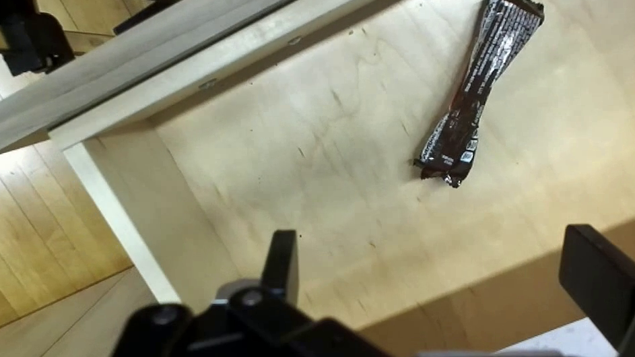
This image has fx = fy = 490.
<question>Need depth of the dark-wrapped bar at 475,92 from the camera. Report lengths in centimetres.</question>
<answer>30.3 centimetres.</answer>
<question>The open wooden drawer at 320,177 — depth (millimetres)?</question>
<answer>357 millimetres.</answer>
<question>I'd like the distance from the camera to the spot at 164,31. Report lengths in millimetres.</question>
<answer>233 millimetres.</answer>
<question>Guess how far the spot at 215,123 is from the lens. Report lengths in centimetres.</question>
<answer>35.3 centimetres.</answer>
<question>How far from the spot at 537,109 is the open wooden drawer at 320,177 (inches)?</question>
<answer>6.2 inches.</answer>
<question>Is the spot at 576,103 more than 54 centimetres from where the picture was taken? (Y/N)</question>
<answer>N.</answer>
